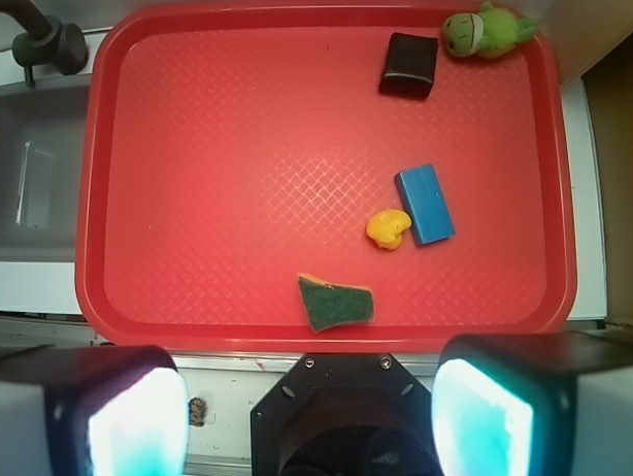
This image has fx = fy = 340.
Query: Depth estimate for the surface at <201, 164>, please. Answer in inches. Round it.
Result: 11 in.
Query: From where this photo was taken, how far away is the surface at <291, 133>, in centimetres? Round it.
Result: Roughly 29 cm.
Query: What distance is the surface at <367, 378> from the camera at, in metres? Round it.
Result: Approximately 0.26 m.
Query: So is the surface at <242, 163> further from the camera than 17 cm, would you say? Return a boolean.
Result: true
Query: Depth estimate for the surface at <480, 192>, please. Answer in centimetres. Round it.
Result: It's 29 cm away.
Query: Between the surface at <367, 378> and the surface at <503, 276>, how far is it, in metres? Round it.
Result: It's about 0.14 m.
